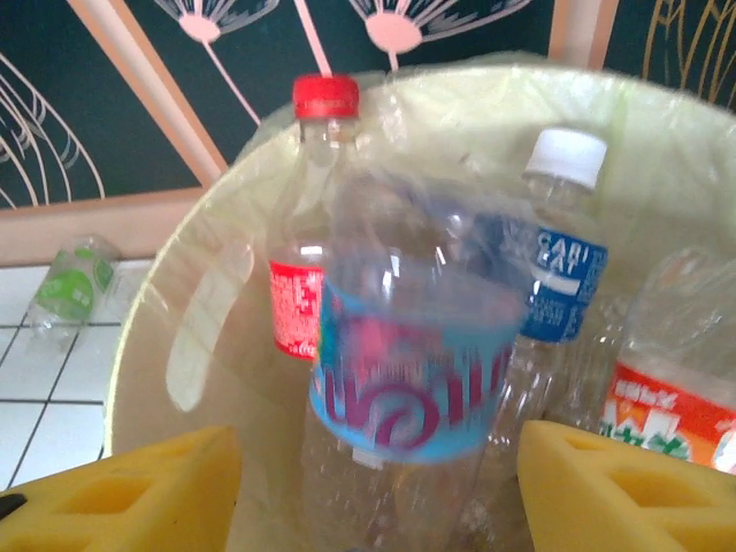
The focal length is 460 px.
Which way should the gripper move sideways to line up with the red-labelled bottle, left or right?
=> left
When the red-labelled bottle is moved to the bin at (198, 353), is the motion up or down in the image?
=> down
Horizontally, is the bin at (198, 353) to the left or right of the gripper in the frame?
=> left
